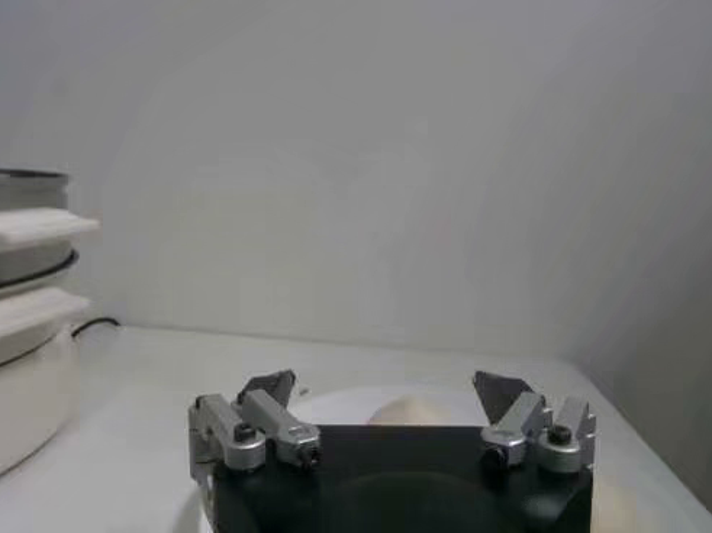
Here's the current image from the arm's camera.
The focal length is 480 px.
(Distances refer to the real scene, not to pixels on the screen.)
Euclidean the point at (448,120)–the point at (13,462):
21.3 inches
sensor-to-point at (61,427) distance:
17.0 inches
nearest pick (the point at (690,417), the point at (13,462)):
The point at (13,462)
